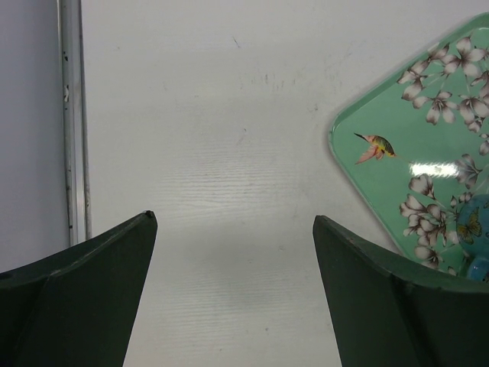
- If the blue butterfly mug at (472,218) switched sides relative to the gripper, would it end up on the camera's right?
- No
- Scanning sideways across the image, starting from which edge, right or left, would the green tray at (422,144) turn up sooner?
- Right
